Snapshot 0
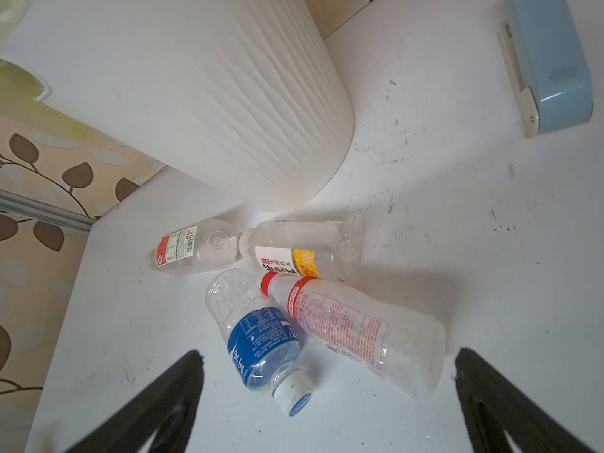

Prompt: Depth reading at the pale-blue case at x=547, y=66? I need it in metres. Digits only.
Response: 0.179

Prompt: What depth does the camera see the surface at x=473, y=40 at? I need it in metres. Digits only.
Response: 0.282

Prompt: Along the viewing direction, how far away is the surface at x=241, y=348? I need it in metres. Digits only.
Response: 0.254

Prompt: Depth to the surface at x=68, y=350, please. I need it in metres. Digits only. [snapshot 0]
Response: 0.615

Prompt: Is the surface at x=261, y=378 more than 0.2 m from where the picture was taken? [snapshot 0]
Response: Yes.

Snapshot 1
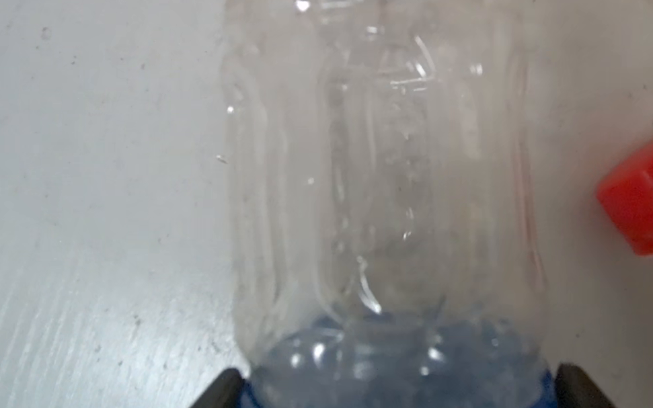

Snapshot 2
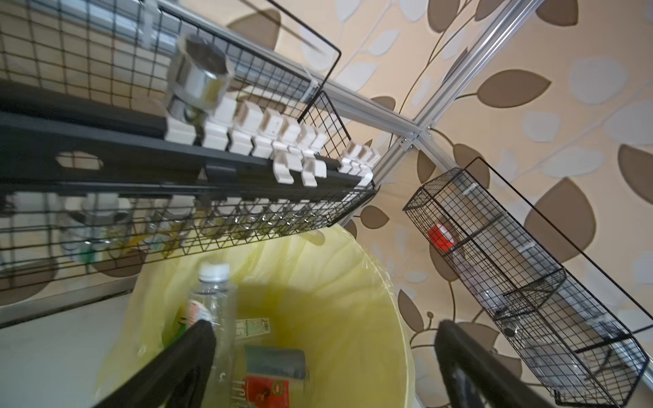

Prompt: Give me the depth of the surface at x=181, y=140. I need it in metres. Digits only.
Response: 0.112

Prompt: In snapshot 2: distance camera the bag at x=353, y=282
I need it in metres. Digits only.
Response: 0.336

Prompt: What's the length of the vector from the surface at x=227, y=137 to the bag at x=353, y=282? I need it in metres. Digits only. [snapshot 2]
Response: 0.271

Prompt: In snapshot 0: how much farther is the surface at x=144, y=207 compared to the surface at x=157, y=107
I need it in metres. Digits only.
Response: 0.454

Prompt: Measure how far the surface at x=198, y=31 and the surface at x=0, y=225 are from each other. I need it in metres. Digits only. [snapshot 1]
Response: 0.077

